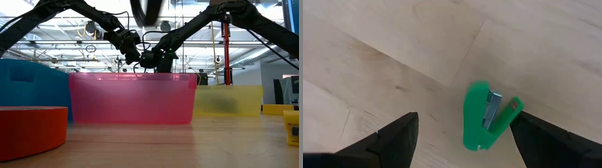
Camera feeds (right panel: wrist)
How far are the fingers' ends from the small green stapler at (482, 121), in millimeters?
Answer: 11 millimeters
